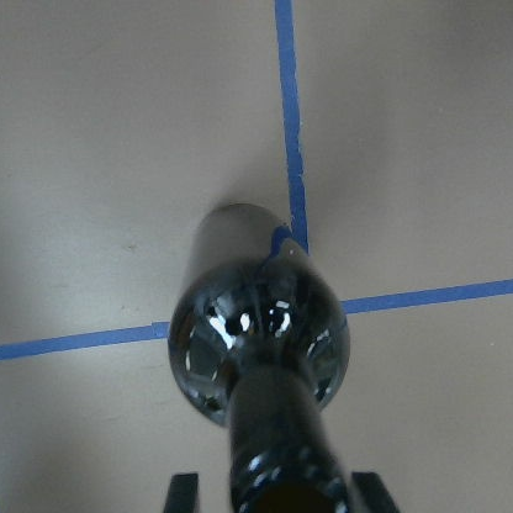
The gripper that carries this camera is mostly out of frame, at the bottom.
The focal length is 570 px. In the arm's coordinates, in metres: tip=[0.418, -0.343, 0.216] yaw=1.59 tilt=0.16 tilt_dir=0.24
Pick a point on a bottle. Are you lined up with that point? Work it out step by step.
Bottle: pixel (258, 329)
Going straight down, the gripper lands at: (238, 302)
Error right in the picture: about 0.000 m
Error up in the picture: about 0.037 m (measured parallel to the ground, though from here the point appears below the landing spot)
Picture right, in the arm's axes = (cos(yaw), sin(yaw)) = (cos(1.59), sin(1.59)) = (-0.019, 1.000)
Picture up, in the arm's axes = (-sin(yaw), cos(yaw)) = (-1.000, -0.019)
Move = error right * picture right + error up * picture up = 0.000 * (-0.019, 1.000) + 0.037 * (-1.000, -0.019) = (-0.037, -0.001) m
New position = tip + move = (0.418, -0.343) + (-0.037, -0.001) = (0.381, -0.344) m
Length of the move = sqrt((-0.037)^2 + (-0.001)^2) = 0.037 m
Lined up (within 0.02 m)? 0.037 >= 0.02, so no
